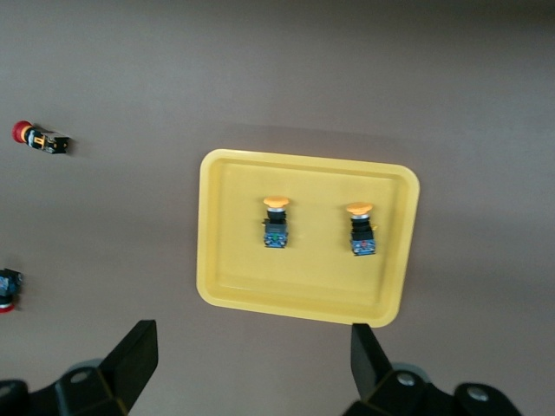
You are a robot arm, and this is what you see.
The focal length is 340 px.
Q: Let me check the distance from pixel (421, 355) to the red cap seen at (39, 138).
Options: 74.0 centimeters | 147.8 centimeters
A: 74.0 centimeters
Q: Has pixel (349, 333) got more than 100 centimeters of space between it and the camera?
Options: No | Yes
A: No
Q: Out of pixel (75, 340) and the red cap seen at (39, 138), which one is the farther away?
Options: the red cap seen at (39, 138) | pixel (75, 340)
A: pixel (75, 340)
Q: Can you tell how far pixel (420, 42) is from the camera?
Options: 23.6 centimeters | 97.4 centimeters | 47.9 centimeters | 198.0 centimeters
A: 47.9 centimeters
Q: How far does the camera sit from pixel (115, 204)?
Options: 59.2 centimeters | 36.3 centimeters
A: 59.2 centimeters
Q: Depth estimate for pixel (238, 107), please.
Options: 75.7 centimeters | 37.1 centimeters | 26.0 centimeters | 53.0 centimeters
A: 53.0 centimeters
